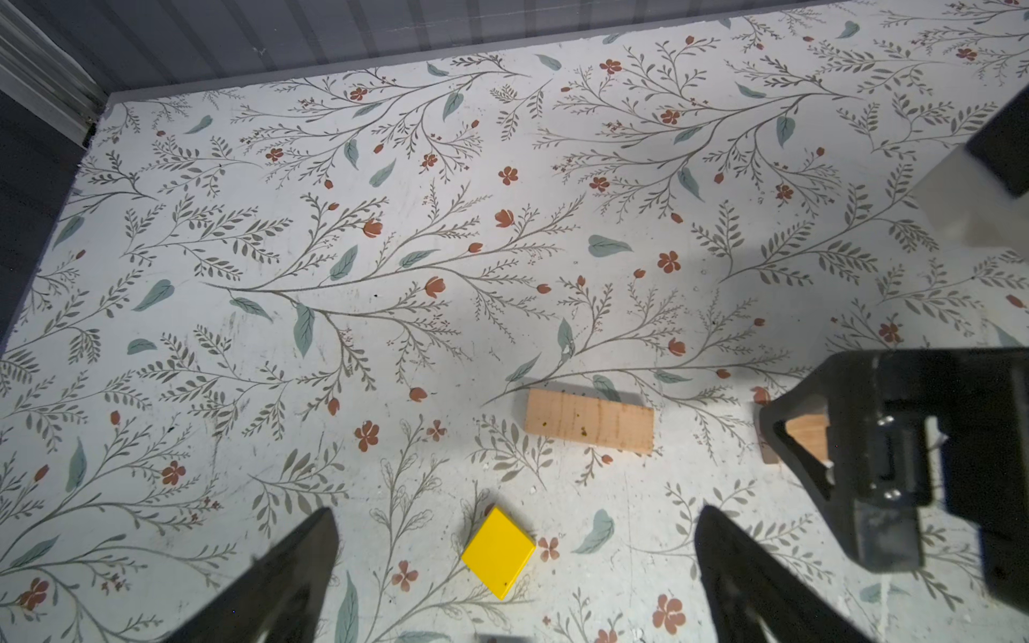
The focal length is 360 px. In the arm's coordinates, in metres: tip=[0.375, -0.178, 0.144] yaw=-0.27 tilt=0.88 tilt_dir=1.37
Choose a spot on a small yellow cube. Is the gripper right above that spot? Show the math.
Small yellow cube: pixel (498, 552)
Going straight down, the gripper lands at: (528, 508)
Gap right in the picture ≈ -0.016 m
Gap up in the picture ≈ -0.020 m
Picture right, in the arm's axes = (cos(yaw), sin(yaw)) = (cos(-0.27), sin(-0.27)) = (0.964, -0.267)
Picture up, in the arm's axes = (-sin(yaw), cos(yaw)) = (0.267, 0.964)
Move = gap right × picture right + gap up × picture up = -0.016 × (0.964, -0.267) + (-0.020) × (0.267, 0.964) = (-0.021, -0.015) m
Target = tip + move = (0.375, -0.178) + (-0.021, -0.015) = (0.354, -0.193) m
Length of the move = √((-0.021)² + (-0.015)²) = 0.026 m
Lined up (within 0.02 m)? 0.026 ≥ 0.02, so no
